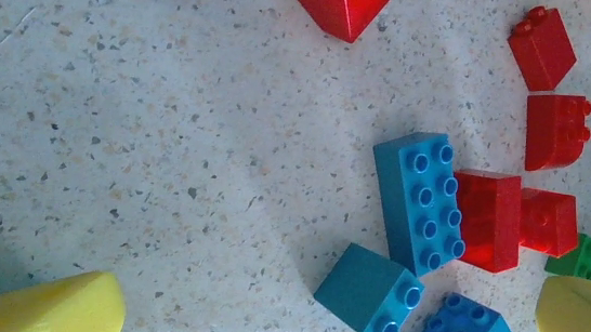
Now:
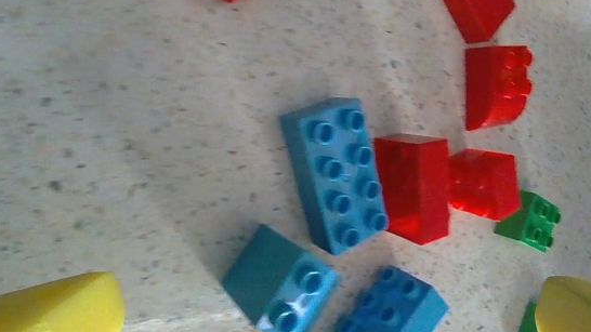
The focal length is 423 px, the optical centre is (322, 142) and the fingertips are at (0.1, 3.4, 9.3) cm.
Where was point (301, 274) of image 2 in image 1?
[404, 288]
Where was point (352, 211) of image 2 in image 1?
[436, 236]
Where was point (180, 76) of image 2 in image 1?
[299, 103]
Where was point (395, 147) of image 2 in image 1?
[468, 181]
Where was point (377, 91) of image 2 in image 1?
[454, 129]
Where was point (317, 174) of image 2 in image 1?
[410, 200]
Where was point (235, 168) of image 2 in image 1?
[334, 189]
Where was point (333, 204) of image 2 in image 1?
[422, 229]
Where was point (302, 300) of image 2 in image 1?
[401, 312]
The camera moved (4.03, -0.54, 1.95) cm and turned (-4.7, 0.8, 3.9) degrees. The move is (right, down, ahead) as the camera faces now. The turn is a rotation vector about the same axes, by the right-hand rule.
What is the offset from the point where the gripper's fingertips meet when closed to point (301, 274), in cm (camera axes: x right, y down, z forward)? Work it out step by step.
Same point in image 1: (404, 288)
Lens distortion: small
Without the rotation = (404, 288) rotated by (4.7, -0.8, -3.9) degrees = (404, 244)
Disparity in x = 404 − 301 = 103 px
Pixels from centre = 404 − 322 = 82 px
Depth = (focal length × move right − pixels from centre × move ahead) / disparity = (423 × 4.03 − 82 × 1.95) / 103 = (1704.69 − 159.9) / 103 = 1544.79 / 103 = 15.0 cm
Right of the camera = (x − centre x) × depth / focal length = (301 − 322) × 15.0 / 423 = -0.7 cm
Down from the camera = (y − centre y) × depth / focal length = (274 − 142) × 15.0 / 423 = 4.7 cm
Offset = (right, down, depth) − fingertips = (-0.7, 4.7, 15.0) − (0.1, 3.4, 9.3) = (-0.8, 1.3, 5.7) cm
Between the fingers? no
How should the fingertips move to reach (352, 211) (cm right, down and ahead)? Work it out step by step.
Same point in image 1: (436, 236)
Lens distortion: small
Without the rotation = (436, 236) rotated by (4.7, -0.8, -3.9) degrees = (433, 192)
Disparity in x = 433 − 352 = 81 px
Pixels from centre = 433 − 322 = 111 px
Depth = (focal length × move right − pixels from centre × move ahead) / disparity = (423 × 4.03 − 111 × 1.95) / 81 = (1704.69 − 216.45) / 81 = 1488.24 / 81 = 18.4 cm
Right of the camera = (x − centre x) × depth / focal length = (352 − 322) × 18.4 / 423 = 1.3 cm
Down from the camera = (y − centre y) × depth / focal length = (211 − 142) × 18.4 / 423 = 3.0 cm
Offset = (right, down, depth) − fingertips = (1.3, 3.0, 18.4) − (0.1, 3.4, 9.3) = (1.2, -0.4, 9.1) cm
Between the fingers? no
